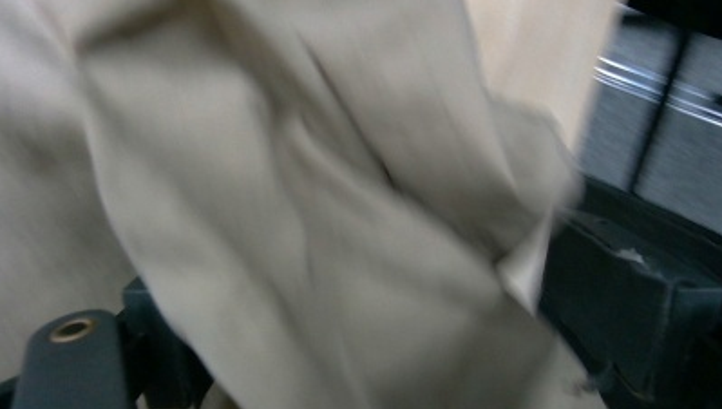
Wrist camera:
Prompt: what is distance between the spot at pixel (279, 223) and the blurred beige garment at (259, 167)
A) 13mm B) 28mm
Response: A

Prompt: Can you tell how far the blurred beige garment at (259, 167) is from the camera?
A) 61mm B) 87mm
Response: B

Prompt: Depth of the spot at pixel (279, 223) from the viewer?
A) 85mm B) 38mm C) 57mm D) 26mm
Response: A

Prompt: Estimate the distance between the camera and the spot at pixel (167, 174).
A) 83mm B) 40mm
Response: A

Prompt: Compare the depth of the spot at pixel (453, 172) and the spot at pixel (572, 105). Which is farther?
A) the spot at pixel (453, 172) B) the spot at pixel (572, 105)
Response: B

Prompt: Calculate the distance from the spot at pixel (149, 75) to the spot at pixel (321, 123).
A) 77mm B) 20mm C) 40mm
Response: C

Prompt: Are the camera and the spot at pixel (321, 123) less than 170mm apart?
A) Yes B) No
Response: A

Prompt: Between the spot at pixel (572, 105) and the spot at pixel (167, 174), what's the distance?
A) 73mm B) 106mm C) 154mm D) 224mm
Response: C

